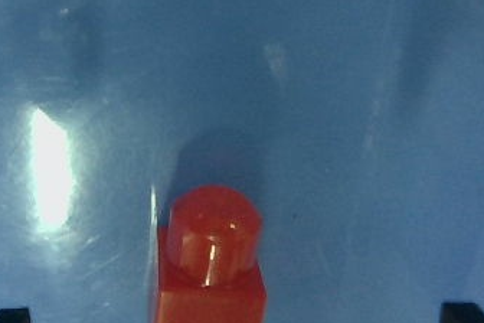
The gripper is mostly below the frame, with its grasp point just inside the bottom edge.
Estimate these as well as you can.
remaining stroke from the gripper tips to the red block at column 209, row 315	1.1 in.
